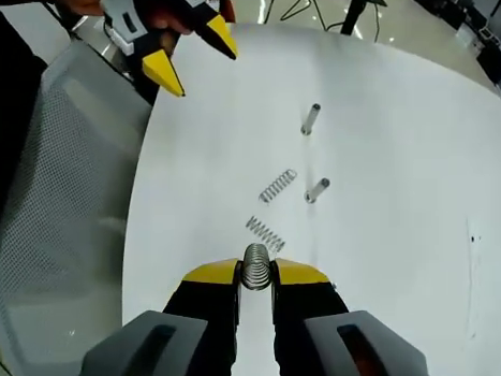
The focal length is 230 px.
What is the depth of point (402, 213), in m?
0.28
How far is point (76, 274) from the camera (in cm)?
20.4
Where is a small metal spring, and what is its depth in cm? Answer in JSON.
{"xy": [286, 178], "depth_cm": 29.2}
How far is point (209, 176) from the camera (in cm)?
28.9
